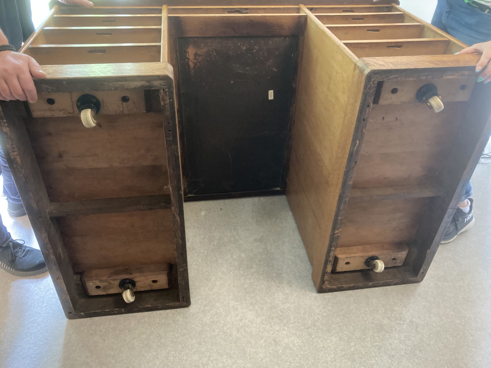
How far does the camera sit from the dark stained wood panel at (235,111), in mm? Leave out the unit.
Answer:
1859
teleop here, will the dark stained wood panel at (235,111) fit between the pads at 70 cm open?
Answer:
yep
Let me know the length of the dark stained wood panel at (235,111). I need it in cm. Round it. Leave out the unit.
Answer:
54
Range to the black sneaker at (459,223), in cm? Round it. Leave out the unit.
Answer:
192
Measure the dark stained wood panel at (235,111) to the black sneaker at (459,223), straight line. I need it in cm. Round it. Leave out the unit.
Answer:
91
